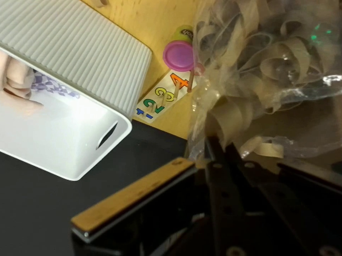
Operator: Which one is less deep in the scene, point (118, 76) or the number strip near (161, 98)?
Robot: point (118, 76)
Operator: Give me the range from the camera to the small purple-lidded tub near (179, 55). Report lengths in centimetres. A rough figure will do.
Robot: approximately 37 cm
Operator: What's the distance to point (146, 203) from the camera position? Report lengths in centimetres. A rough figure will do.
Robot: approximately 10 cm
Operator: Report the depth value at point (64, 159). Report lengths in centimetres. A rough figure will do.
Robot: approximately 56 cm
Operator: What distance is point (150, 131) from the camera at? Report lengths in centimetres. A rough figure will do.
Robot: approximately 61 cm
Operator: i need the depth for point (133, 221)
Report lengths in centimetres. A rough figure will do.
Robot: approximately 9 cm
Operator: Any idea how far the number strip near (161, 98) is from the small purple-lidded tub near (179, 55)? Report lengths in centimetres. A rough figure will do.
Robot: approximately 15 cm
